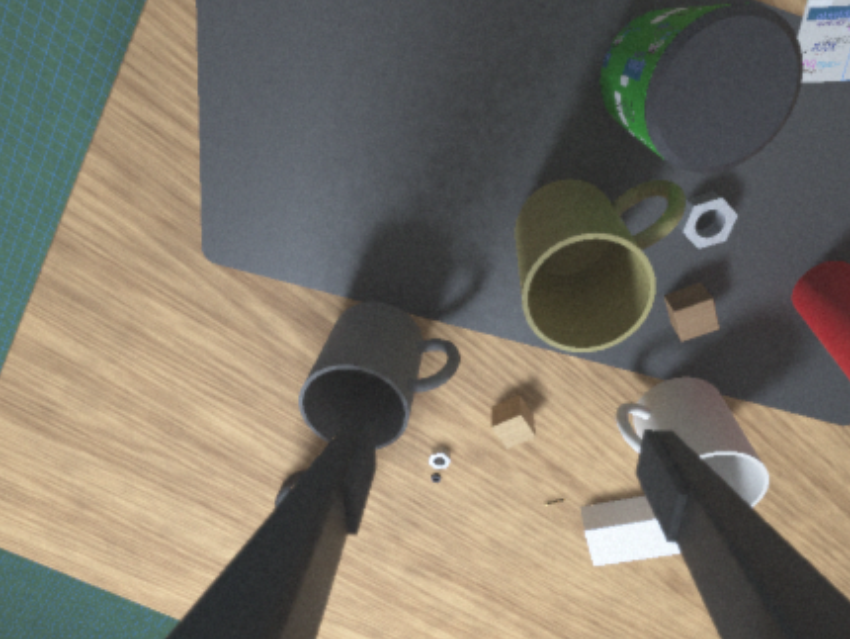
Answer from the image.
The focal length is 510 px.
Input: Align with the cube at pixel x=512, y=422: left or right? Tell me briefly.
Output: The cube at pixel x=512, y=422 lies to the gripper's right.
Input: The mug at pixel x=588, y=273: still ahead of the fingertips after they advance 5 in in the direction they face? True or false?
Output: True.
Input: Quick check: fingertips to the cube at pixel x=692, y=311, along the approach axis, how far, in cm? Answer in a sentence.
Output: Counting only the direction the gripper points, the cube at pixel x=692, y=311 is ahead of the jaw tips by 25.9 cm.
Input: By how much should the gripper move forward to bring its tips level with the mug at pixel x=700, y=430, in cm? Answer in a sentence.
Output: The gripper's remaining advance to be level with the mug at pixel x=700, y=430 is 23.2 cm.
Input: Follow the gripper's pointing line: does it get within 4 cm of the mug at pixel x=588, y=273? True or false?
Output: False.
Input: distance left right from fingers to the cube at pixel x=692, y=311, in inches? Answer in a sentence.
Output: The lateral move that lines the hand up with the cube at pixel x=692, y=311 is 6.1 in right.
